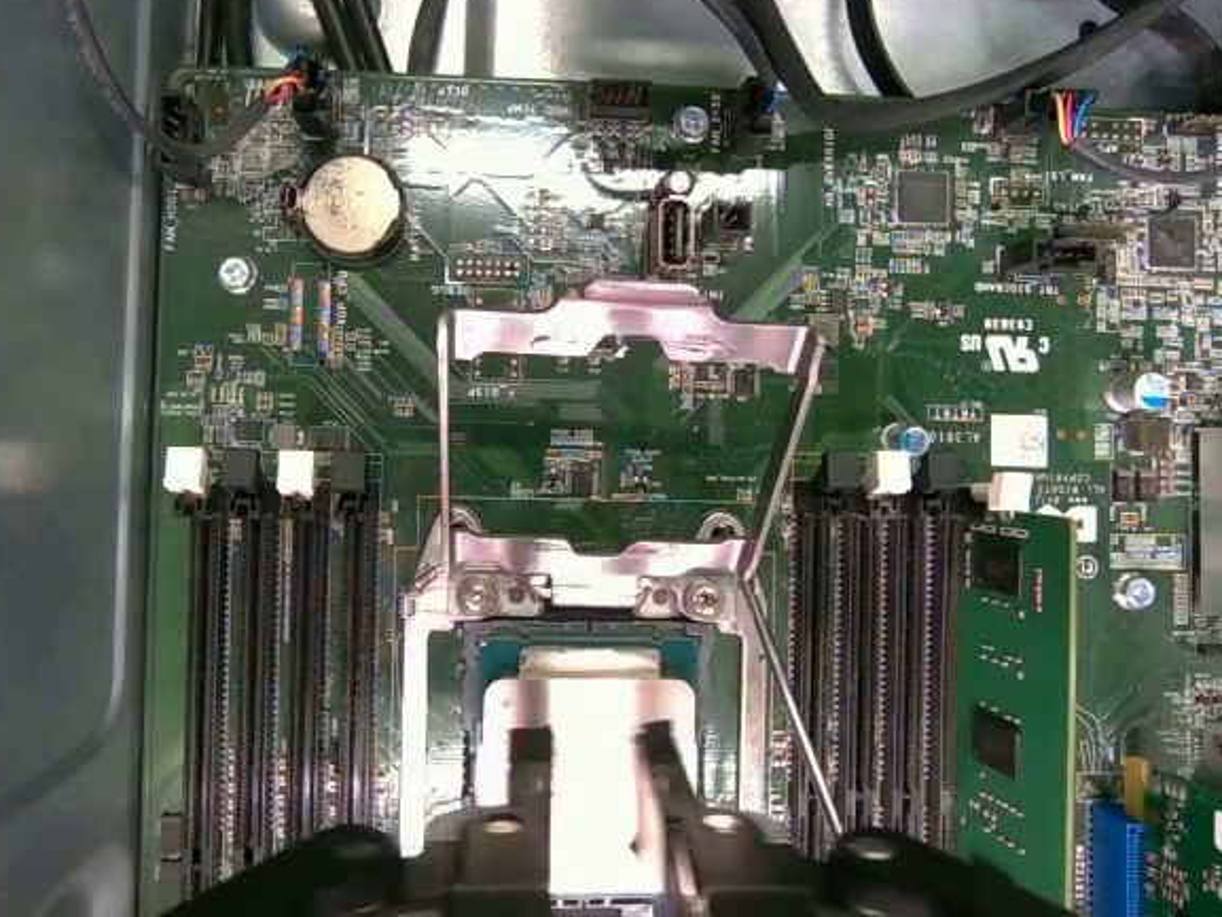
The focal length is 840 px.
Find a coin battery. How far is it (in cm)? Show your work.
Location: (352, 208)
Opposite edges: (312, 167), (394, 249)
Apparent size = sqrt((394 - 312)^2 + (249 - 167)^2) = 116 px
True size ≈ 2.3 cm
Depth = focal length * true size / apparent size = 840 * 2.3 / 116 = 16.7 cm
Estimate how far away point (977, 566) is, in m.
0.169
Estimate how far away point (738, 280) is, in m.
0.180
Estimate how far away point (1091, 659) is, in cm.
18.2
